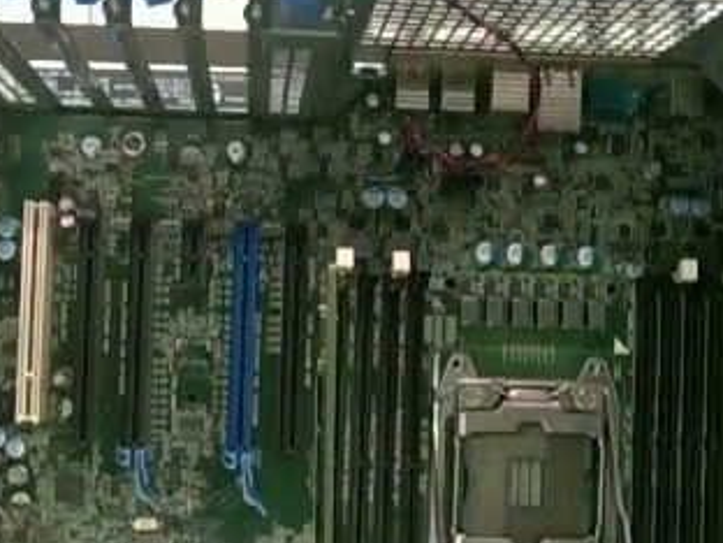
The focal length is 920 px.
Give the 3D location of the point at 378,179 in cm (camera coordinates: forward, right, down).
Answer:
(37.5, 0.6, -3.7)

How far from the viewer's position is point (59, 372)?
1.133ft

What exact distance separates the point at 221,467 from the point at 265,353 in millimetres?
49

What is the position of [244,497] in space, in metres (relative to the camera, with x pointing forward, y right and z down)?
(0.350, -0.046, 0.088)

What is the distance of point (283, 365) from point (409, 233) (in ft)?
0.242

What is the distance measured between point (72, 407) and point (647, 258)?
0.784ft

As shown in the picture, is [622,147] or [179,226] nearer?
[179,226]

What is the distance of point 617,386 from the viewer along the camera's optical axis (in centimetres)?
38.0

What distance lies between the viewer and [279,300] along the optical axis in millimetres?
366

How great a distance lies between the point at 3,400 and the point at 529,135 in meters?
0.236

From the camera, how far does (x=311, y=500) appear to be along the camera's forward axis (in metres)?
0.362

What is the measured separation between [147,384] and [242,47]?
143 mm

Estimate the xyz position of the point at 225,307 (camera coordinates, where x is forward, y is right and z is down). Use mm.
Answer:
(364, -55, 15)

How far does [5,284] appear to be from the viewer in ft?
1.147

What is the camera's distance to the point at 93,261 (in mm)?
355

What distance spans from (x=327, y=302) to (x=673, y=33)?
15.8 centimetres

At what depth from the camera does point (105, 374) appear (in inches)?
14.03

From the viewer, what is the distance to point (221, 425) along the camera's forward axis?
0.360 m

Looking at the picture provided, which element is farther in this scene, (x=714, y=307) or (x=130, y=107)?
(x=714, y=307)

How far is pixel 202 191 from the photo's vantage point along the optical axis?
0.366 meters
